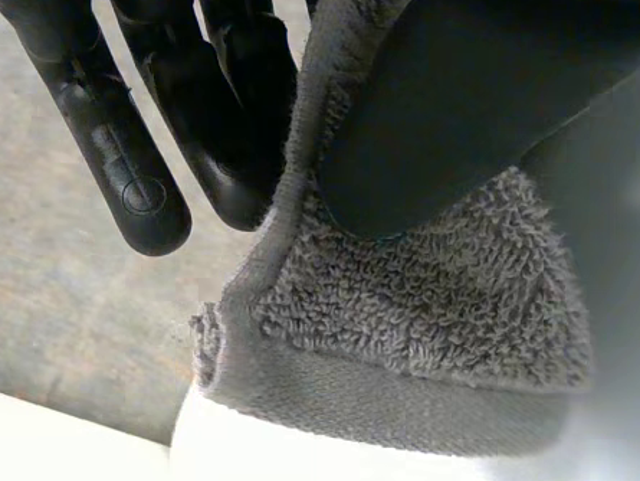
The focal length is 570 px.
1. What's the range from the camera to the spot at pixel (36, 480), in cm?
It's about 47.9cm away.
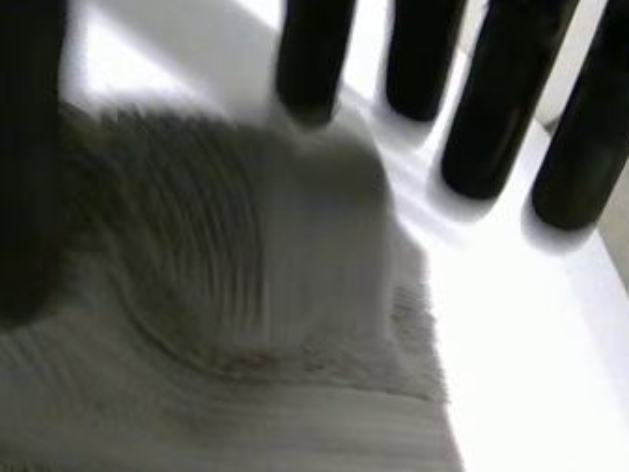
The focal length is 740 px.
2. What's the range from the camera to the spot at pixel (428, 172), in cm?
It's about 46.3cm away.
